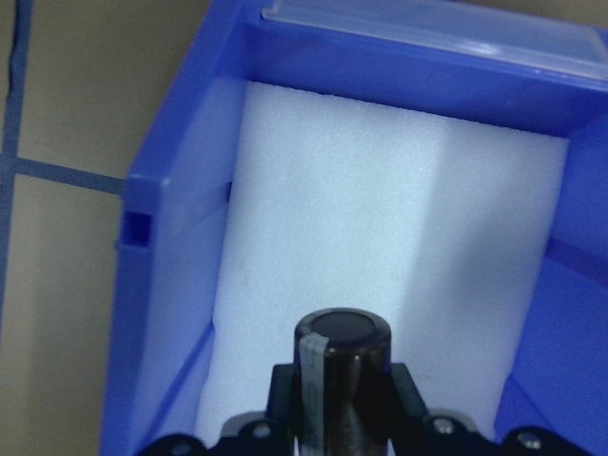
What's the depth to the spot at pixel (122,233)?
About 15.6 centimetres.
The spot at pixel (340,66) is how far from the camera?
About 22.7 centimetres.
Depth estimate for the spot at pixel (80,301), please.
About 29.5 centimetres.
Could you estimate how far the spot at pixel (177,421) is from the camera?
About 22.9 centimetres.
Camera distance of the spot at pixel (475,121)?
About 25.9 centimetres.
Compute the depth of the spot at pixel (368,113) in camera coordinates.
About 25.7 centimetres.
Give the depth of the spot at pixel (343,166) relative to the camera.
About 26.1 centimetres.
